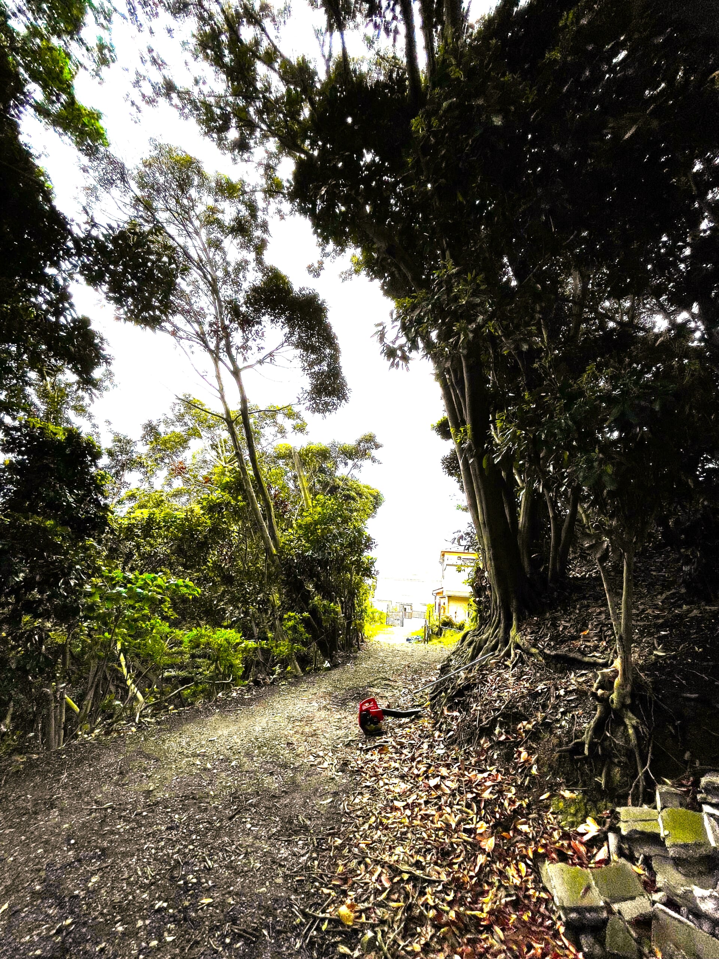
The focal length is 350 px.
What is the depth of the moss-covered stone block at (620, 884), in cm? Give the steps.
Opposite edges: (597, 889), (638, 875)
Actual size ≈ 22.0 cm
Size in the image = sqrt((638 - 597)^2 + (889 - 875)^2) = 43 px
Depth = focal length * actual size / size in the image = 350 * 22.0 / 43 = 179.1 cm
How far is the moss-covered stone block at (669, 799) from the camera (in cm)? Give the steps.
Opposite edges: (655, 797), (686, 798)
Actual size ≈ 17.9 cm
Size in the image = sqrt((686 - 655)^2 + (798 - 797)^2) = 31 px
Depth = focal length * actual size / size in the image = 350 * 17.9 / 31 = 202.1 cm
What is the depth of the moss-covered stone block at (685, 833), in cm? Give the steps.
Opposite edges: (662, 833), (708, 834)
Actual size ≈ 24.2 cm
Size in the image = sqrt((708 - 662)^2 + (834 - 833)^2) = 46 px
Depth = focal length * actual size / size in the image = 350 * 24.2 / 46 = 184.1 cm
